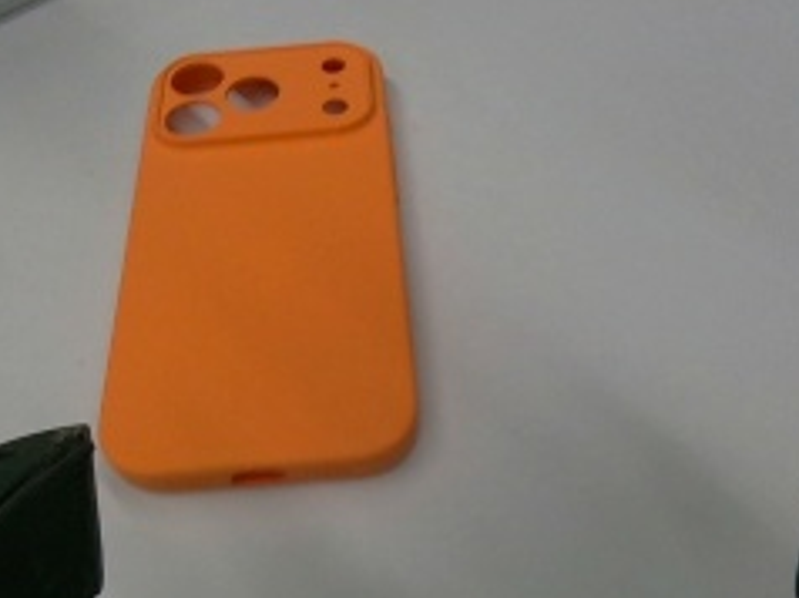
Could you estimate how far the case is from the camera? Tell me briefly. It's 19.2 cm away.
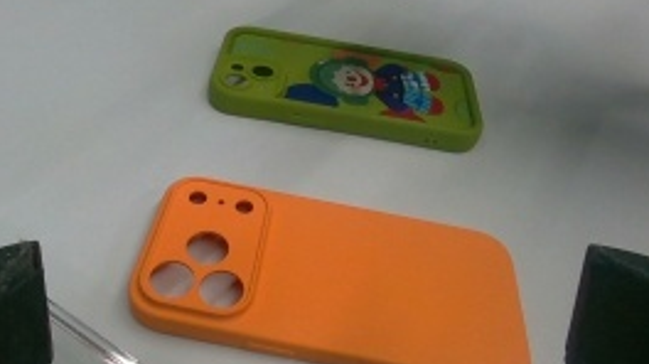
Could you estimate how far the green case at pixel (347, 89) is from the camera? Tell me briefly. It's 30.2 cm away.
